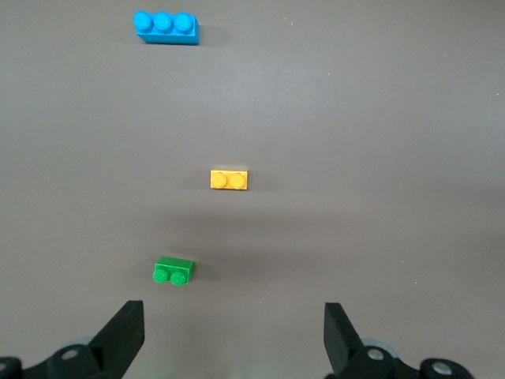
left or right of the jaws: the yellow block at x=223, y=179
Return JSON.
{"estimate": "left"}

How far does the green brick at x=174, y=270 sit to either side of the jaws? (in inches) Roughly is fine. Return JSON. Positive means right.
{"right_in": -5}

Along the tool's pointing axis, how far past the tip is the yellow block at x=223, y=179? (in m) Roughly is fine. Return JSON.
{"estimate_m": 0.36}

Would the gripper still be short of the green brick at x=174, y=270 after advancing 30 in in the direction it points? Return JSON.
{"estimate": false}

